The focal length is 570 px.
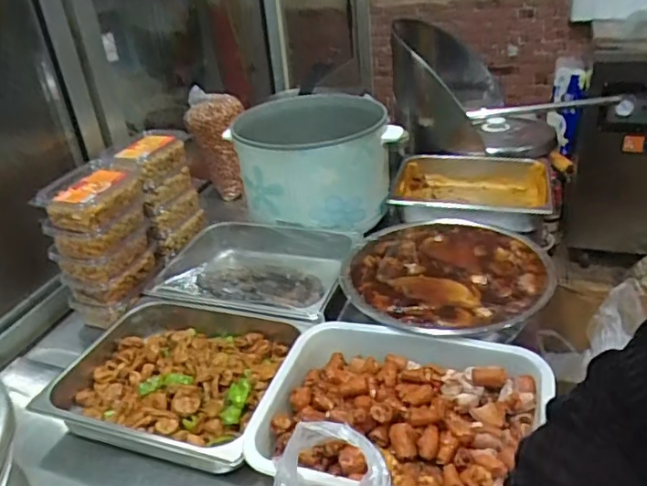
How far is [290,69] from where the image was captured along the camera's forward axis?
1884mm

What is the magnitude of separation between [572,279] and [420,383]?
1.83m

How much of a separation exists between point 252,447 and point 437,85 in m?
0.98

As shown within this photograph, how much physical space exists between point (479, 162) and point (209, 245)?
69.4 cm

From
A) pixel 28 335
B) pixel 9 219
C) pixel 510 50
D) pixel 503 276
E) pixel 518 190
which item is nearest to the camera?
pixel 503 276

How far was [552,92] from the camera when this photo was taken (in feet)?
7.76

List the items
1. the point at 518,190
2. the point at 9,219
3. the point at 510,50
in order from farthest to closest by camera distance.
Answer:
1. the point at 510,50
2. the point at 9,219
3. the point at 518,190

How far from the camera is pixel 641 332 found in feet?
1.12

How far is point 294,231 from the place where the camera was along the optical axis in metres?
1.10

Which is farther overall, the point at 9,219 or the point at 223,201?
the point at 9,219

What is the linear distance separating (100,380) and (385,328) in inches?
16.86

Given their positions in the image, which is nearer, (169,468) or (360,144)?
(169,468)

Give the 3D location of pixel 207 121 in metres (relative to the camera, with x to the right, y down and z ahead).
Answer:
(-0.273, -0.286, 1.337)

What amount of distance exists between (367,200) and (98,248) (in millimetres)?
514

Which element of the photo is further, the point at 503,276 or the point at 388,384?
the point at 503,276

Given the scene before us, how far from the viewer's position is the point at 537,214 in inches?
44.00

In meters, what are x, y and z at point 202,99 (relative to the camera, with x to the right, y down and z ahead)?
(-0.285, -0.339, 1.332)

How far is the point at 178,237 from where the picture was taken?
1.10 m

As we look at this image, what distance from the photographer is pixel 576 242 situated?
229.1 centimetres

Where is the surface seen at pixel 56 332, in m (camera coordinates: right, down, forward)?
(-0.484, 0.161, 1.024)

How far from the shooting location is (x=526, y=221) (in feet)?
3.72

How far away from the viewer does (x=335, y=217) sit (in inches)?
44.20

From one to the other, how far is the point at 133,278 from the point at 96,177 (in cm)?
18.3
